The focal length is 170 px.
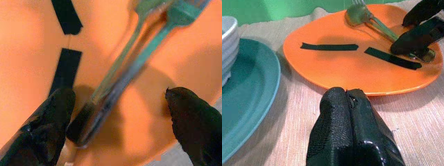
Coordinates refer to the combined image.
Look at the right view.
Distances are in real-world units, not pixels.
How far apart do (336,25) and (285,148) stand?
0.228 m

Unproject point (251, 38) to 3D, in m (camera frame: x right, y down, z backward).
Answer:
(-0.158, -0.086, -0.322)

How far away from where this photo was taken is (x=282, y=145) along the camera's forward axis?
0.551 ft

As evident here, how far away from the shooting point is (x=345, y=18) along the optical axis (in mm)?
313

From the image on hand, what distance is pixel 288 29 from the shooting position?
331 mm

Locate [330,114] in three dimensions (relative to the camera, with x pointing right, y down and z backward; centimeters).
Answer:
(-0.1, 1.3, -6.9)

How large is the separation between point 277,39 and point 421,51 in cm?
23.8

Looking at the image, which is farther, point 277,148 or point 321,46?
point 321,46

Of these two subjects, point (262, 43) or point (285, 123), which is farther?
point (262, 43)

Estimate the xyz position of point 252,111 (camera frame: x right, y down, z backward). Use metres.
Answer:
(-0.091, 0.032, -0.190)

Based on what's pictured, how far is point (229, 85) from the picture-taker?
0.727 ft

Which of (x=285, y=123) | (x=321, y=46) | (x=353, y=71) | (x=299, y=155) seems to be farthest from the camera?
(x=321, y=46)

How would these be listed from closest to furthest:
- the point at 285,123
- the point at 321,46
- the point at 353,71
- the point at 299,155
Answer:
the point at 299,155
the point at 285,123
the point at 353,71
the point at 321,46

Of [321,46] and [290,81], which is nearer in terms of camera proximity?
[290,81]

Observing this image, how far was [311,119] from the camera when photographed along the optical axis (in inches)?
7.29

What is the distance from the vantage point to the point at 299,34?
0.288 metres

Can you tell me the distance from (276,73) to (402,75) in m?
0.154

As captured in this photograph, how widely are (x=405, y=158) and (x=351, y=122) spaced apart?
10.9 centimetres

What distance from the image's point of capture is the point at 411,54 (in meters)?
0.223

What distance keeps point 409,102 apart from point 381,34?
0.434 ft

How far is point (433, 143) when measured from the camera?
153 mm

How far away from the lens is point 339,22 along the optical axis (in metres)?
0.313

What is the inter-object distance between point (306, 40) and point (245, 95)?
0.422 ft
